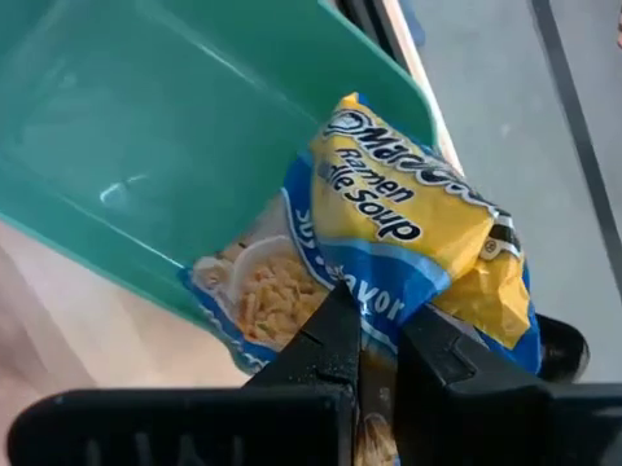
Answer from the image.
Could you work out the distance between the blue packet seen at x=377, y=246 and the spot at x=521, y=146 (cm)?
It comes to 140.3 cm.

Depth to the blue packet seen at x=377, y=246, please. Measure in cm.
Close to 9.3 cm.

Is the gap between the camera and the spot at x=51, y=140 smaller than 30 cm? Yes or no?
Yes.

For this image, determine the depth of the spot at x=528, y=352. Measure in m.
Somewhere near 0.101 m.

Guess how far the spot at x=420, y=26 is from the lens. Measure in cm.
That's 119.8 cm.

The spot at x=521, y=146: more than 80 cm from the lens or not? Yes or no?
Yes.

